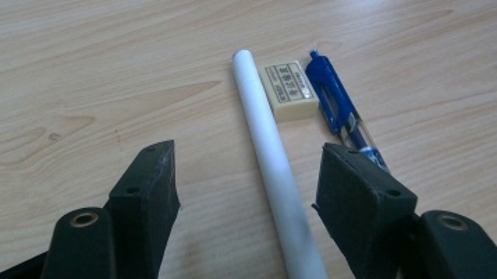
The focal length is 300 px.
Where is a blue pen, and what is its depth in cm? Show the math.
Position in the image: (341, 116)
Edges: (329, 123), (356, 109)
Apparent size = √((356 - 329)² + (123 - 109)²) = 30 px
True size ≈ 1.4 cm
Distance = focal length · true size / apparent size = 300 · 1.4 / 30 = 14.0 cm
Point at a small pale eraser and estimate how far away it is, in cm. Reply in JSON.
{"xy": [293, 96], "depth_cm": 14.8}
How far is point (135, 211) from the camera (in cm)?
7.1
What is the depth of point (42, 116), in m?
0.165
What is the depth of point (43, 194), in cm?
13.7
